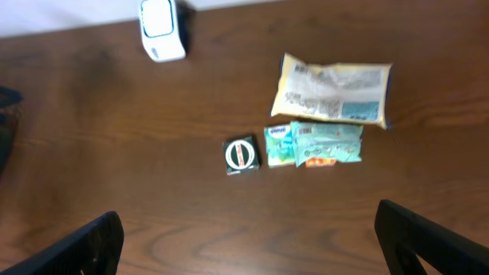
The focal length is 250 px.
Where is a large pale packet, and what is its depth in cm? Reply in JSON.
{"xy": [333, 92], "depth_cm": 47.2}
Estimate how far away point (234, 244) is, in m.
0.452
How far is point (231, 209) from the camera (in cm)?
47.1
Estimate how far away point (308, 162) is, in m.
0.445
